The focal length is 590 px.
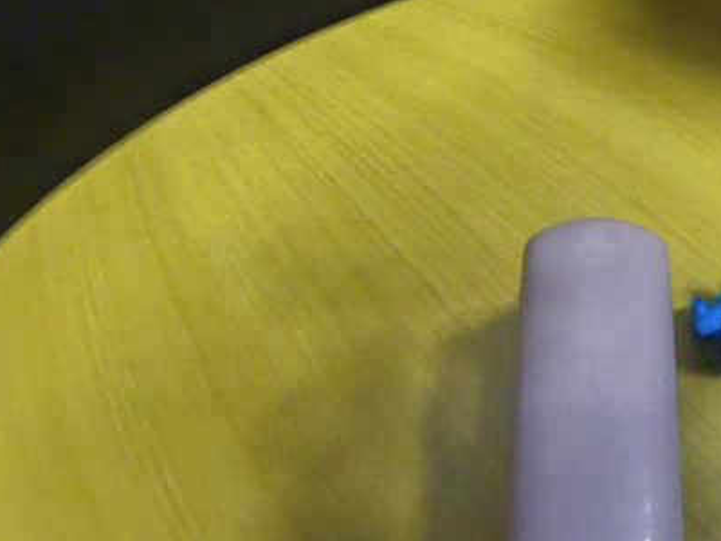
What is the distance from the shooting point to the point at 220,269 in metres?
0.231

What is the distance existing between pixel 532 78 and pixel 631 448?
21.2 centimetres

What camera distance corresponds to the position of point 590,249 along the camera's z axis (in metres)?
0.129

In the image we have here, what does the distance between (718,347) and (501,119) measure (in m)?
0.142

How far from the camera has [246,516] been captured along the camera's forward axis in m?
0.166

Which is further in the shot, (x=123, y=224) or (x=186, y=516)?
(x=123, y=224)

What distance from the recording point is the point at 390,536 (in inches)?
5.80

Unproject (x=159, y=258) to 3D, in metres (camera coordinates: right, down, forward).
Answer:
(-0.091, -0.011, 0.249)

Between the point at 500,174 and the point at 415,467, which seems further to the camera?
the point at 500,174

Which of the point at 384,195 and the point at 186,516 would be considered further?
the point at 384,195

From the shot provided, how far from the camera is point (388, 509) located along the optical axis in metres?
0.152

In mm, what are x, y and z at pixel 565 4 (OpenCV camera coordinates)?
(97, -185, 297)

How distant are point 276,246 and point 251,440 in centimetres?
8.5

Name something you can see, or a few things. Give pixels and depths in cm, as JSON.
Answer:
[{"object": "broom", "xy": [590, 473], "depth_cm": 9.7}]

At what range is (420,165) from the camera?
23.2 cm

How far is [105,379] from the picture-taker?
22.1 centimetres

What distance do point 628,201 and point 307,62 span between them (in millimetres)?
210

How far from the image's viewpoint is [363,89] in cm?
28.0
